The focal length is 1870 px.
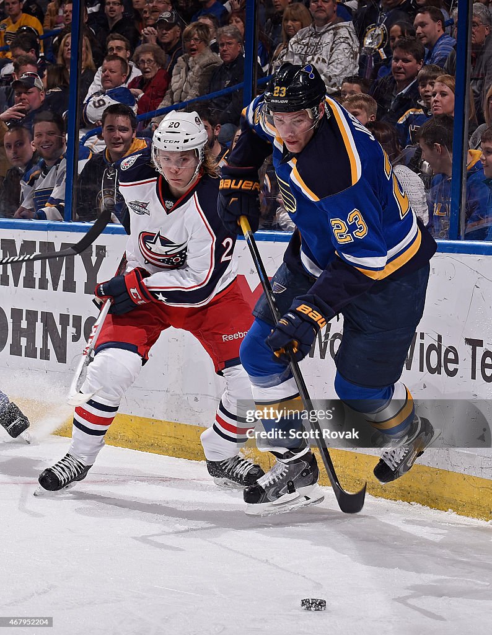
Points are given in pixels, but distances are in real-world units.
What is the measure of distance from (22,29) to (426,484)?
15.6 feet

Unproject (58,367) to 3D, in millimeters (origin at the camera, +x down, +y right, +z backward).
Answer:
(244, -916, -9141)

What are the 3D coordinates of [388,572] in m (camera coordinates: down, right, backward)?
(0.72, 0.40, -5.29)

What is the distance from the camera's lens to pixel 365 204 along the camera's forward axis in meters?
5.29

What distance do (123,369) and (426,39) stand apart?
1.72 meters

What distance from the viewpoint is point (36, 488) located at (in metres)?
7.02

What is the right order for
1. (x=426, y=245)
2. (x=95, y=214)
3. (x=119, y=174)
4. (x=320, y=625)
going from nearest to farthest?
(x=320, y=625) → (x=426, y=245) → (x=119, y=174) → (x=95, y=214)

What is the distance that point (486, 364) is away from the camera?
625 centimetres

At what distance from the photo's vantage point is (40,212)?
31.9 ft

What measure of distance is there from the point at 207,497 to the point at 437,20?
199 cm

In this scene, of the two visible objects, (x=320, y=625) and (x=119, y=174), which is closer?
(x=320, y=625)

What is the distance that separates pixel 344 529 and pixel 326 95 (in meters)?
1.49

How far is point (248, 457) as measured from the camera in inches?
309

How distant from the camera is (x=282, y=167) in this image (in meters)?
5.66

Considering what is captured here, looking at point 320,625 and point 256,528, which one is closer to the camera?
point 320,625

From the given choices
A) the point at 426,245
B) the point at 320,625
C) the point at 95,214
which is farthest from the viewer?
the point at 95,214

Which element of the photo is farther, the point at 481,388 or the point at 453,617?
the point at 481,388

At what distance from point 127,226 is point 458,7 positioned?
1.55 meters

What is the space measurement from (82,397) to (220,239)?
0.77 metres

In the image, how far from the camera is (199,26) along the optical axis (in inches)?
343

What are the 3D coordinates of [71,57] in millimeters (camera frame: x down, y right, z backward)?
(-1316, -885, -9500)

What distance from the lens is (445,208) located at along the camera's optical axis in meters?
6.90

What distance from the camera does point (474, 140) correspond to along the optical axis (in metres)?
6.77
